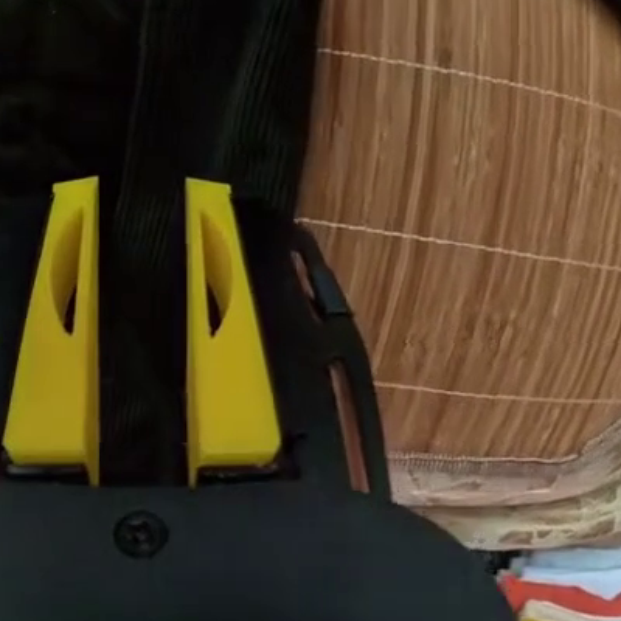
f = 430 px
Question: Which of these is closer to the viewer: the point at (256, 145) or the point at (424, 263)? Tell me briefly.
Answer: Going with the point at (256, 145).

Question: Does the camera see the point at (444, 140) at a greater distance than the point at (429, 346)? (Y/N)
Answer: N

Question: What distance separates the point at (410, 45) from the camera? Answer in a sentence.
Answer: The camera is 16.2 cm from the point at (410, 45).

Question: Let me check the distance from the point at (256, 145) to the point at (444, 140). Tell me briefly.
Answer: Close to 8.5 cm.

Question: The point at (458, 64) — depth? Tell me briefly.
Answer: Around 16.6 cm.

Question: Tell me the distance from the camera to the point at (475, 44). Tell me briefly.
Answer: 16.4 cm from the camera.

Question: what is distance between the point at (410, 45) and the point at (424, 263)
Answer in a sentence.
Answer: They're about 9.2 cm apart.

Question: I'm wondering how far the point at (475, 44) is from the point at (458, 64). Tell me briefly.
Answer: Looks like 1.3 cm.

